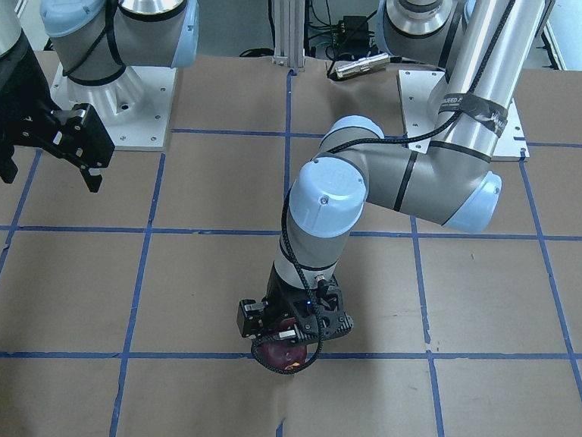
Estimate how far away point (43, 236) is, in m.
0.944
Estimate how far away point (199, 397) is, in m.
0.811
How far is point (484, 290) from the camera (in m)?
0.932
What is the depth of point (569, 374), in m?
0.861
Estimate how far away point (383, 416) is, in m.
0.811
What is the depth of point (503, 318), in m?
0.906
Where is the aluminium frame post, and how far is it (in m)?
(289, 16), 1.090 m
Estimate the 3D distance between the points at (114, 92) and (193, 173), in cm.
21.8
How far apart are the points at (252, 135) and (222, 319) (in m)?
0.421
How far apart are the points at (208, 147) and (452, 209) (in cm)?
62.0
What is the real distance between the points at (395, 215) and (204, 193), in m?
0.366
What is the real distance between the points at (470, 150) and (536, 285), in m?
0.435
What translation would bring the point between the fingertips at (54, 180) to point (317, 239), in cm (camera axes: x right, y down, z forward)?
28.3, 6.3, -0.1
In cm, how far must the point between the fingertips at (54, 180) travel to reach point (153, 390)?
37.4
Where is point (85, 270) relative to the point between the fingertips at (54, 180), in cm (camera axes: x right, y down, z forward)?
-12.3, 9.2, 34.2
